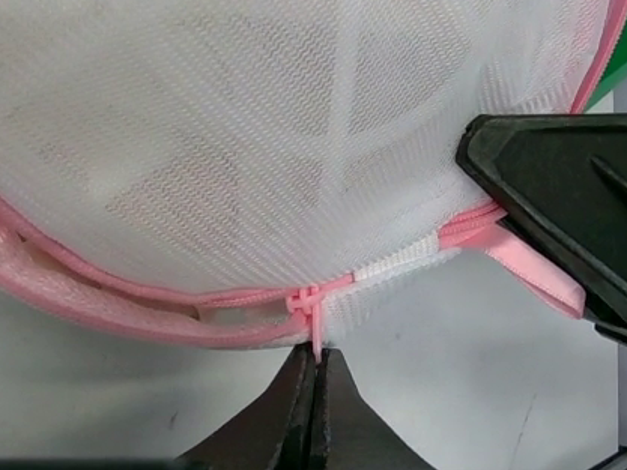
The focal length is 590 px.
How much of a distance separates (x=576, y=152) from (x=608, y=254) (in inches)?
1.12

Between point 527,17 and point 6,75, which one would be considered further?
point 527,17

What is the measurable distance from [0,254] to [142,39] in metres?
0.050

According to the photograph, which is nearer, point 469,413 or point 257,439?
point 257,439

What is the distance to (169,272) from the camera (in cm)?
12.3

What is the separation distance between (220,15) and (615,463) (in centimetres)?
65.1

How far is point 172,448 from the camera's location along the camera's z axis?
220 millimetres

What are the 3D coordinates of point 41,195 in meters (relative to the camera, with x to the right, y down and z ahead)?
(-0.050, -0.007, 0.112)

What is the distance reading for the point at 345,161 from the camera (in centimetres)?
12.4

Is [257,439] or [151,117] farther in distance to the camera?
[151,117]

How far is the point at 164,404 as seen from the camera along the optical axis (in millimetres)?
220

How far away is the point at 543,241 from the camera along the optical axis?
5.86 inches

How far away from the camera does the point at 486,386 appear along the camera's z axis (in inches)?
15.55

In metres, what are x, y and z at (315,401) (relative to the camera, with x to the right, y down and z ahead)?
(0.000, 0.030, 0.103)

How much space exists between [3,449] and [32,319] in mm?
41

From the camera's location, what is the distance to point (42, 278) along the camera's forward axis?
0.119m

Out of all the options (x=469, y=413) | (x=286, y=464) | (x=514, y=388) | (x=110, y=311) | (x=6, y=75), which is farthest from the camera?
(x=514, y=388)

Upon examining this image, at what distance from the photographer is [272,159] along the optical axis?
11.9cm

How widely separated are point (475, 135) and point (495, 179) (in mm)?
12

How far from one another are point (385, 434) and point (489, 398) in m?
0.341

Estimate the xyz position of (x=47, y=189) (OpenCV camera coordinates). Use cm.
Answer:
(-4.9, -0.8, 11.2)

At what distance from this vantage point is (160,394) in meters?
0.219

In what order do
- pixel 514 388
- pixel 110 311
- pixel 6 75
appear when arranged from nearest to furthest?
1. pixel 6 75
2. pixel 110 311
3. pixel 514 388
